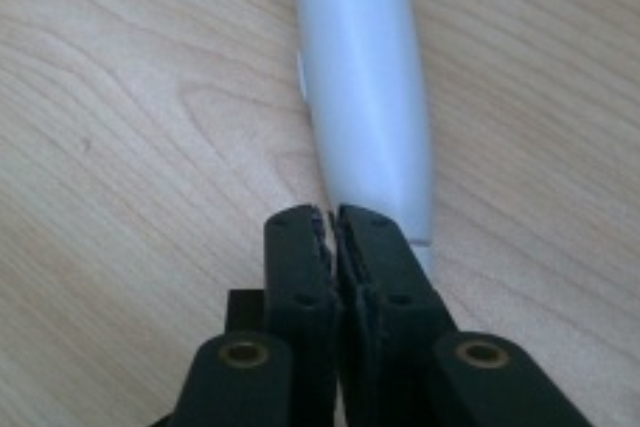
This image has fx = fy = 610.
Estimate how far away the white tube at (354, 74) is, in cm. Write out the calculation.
Actual span ~ 2.6 cm
Endpoints: (301, 80), (418, 67)
Span in the image = sqrt((418 - 301)**2 + (80 - 67)**2) = 118 px
Distance = focal length * actual span / span in the image = 610 * 2.6 / 118 = 13.4 cm
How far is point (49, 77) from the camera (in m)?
0.151
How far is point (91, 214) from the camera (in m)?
0.142
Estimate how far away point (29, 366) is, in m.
0.135
